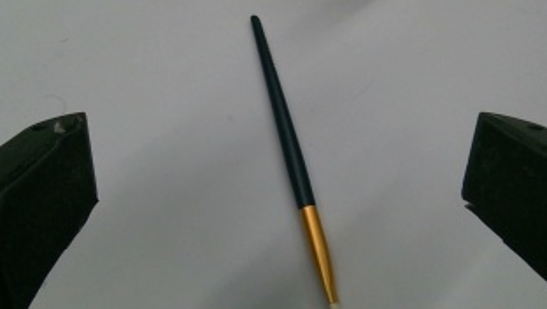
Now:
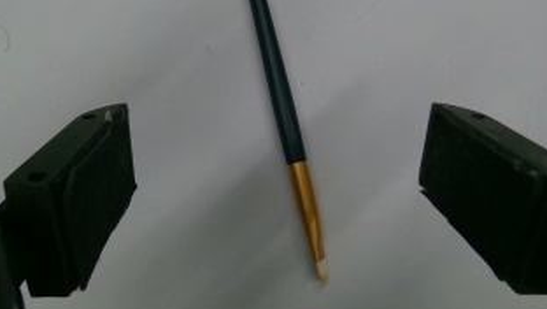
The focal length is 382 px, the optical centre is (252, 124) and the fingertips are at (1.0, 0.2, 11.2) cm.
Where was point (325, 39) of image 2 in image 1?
[329, 110]
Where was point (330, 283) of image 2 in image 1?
out of view
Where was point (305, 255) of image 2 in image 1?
[319, 300]
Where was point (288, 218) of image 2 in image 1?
[298, 262]
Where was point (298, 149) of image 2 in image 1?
[308, 195]
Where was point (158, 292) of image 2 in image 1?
out of view
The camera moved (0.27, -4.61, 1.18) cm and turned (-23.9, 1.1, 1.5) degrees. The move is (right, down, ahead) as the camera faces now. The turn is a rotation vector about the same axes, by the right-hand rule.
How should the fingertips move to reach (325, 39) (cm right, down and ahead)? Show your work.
Match in image 1: (329, 110)
Lens distortion: small
With the camera's turn undone = (329, 110) rotated by (23.9, -1.1, -1.5) degrees = (327, -64)
Parallax in y = -64 - 39 = -103 px
Pixels from centre = -64 - 124 = -188 px
Depth = (focal length * move down - pixels from centre * move ahead) / parallax = (382 * (-4.61) - (-188) * 1.18) / (-103) = (-1761.02 - (-221.84)) / (-103) = -1539.18 / (-103) = 14.9 cm
Right of the camera = (x - centre x) * depth / focal length = (325 - 252) * 14.9 / 382 = 2.8 cm
Down from the camera = (y - centre y) * depth / focal length = (39 - 124) * 14.9 / 382 = -3.3 cm
From the fingertips = (right, down, depth) - fingertips = (2.8, -3.3, 14.9) - (1.0, 0.2, 11.2) = (1.8, -3.5, 3.7) cm
Between the fingers? no
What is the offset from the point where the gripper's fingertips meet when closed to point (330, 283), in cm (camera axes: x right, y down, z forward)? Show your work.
Match in image 1: out of view, so can't triangulate
Depth ~ 13.8 cm
Right of the camera = (x - centre x) * depth / focal length = (330 - 252) * 13.8 / 382 = 2.8 cm
Down from the camera = (y - centre y) * depth / focal length = (283 - 124) * 13.8 / 382 = 5.7 cm
From the fingertips = (right, down, depth) - fingertips = (2.8, 5.7, 13.8) - (1.0, 0.2, 11.2) = (1.8, 5.5, 2.6) cm
Between the fingers? no
